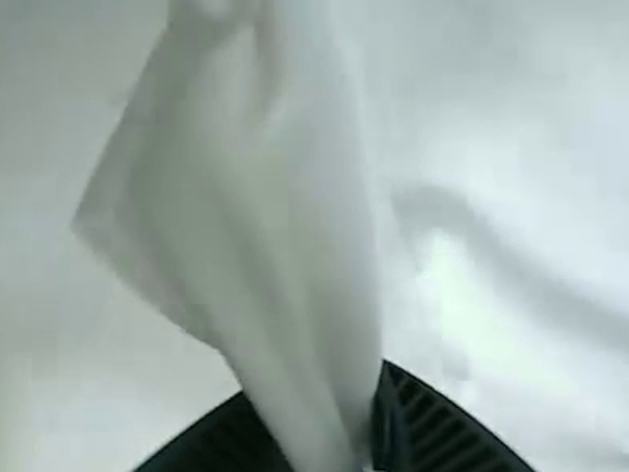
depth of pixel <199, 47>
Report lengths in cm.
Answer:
15.3 cm
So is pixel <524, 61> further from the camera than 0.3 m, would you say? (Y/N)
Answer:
N
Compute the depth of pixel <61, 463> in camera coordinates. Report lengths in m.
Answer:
0.193 m
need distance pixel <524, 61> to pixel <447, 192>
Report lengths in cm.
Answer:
3.3 cm
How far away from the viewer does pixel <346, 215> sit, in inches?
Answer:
6.3 in
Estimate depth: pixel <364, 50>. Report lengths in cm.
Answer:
15.3 cm
